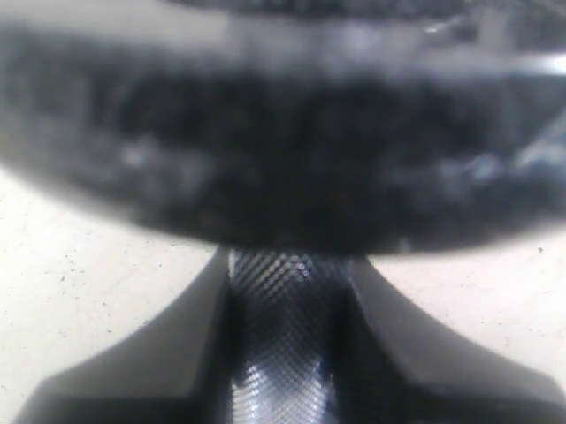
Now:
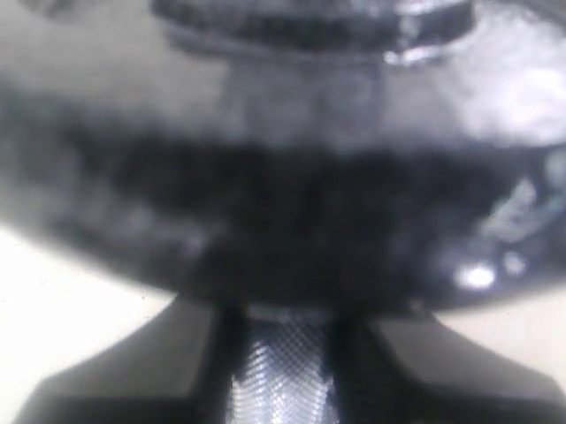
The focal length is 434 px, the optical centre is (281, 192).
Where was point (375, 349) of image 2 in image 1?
on the gripper
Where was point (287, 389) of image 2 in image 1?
out of view
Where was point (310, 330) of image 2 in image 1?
moved
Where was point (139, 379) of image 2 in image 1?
on the gripper
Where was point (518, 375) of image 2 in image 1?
on the gripper
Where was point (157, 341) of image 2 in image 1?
on the gripper
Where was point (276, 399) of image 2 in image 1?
out of view
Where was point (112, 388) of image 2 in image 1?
on the gripper
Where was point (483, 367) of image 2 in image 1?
on the gripper
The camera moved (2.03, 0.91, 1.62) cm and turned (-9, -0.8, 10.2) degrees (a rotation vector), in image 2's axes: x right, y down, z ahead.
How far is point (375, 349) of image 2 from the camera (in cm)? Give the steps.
Match in image 1: it moves with the camera, so can't triangulate
Estimated depth ≈ 7.3 cm
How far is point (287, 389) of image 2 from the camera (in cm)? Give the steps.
Match in image 1: out of view, so can't triangulate
Estimated depth ≈ 10.1 cm
